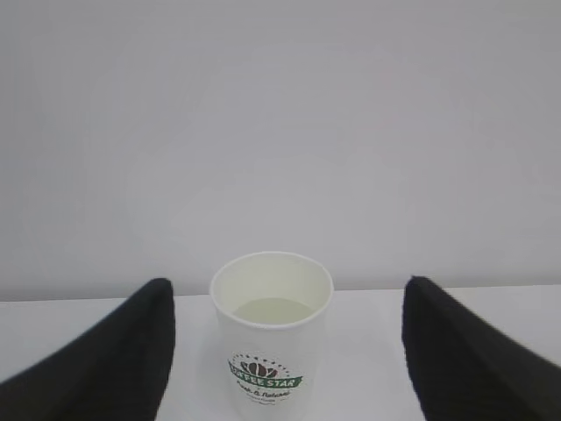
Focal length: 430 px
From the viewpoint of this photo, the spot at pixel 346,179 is 0.441 metres away.
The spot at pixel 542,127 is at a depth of 0.426 metres.
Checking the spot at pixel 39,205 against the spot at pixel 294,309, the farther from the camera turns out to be the spot at pixel 39,205.
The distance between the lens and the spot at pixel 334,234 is 0.473 metres.
